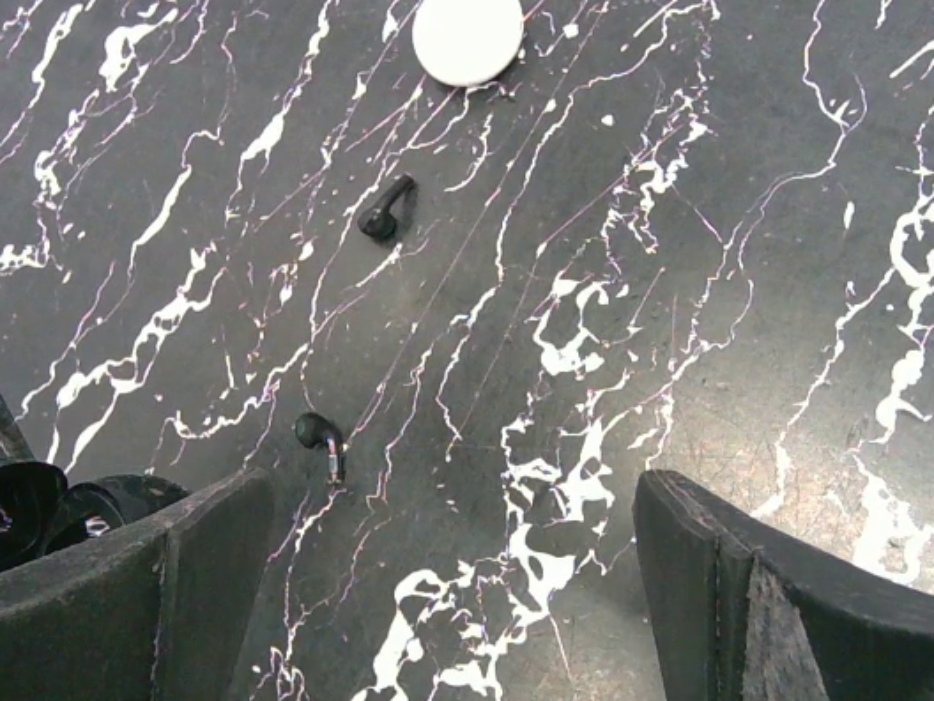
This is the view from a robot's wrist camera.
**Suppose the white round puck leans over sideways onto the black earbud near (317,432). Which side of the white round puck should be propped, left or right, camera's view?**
Left.

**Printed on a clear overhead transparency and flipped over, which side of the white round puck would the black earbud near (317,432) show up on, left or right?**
Right.

